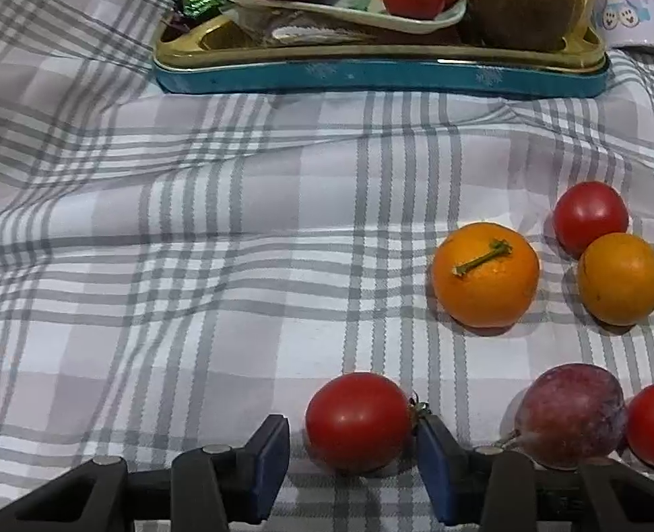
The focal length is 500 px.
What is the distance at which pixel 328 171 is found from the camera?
227mm

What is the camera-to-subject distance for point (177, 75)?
0.296 m

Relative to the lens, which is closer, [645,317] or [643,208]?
[645,317]

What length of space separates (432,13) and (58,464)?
28.8cm

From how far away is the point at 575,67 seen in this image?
0.276 metres

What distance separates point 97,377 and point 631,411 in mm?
214

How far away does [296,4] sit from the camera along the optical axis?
0.857 feet

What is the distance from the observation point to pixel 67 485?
0.265ft

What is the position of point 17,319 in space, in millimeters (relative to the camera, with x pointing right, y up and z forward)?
(-151, -23, 211)

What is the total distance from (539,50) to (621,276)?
16.9cm

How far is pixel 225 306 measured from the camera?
0.653ft

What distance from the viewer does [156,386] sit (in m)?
0.180

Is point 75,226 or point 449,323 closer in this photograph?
point 449,323

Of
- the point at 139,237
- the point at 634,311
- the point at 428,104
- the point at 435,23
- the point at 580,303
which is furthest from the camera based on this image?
the point at 428,104

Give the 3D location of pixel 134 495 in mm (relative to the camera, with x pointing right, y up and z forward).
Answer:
(-40, -45, 88)

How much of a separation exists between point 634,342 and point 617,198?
0.067 metres

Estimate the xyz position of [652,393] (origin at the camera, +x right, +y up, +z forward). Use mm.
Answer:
(120, -45, 152)

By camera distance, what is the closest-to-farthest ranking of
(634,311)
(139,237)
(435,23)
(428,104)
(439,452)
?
(439,452) → (634,311) → (139,237) → (435,23) → (428,104)

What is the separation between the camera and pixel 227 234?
229 millimetres

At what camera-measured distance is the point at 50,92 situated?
26.3 centimetres

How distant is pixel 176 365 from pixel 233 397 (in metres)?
0.025

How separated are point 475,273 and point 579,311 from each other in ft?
0.201

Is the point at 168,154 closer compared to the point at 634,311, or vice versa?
the point at 634,311
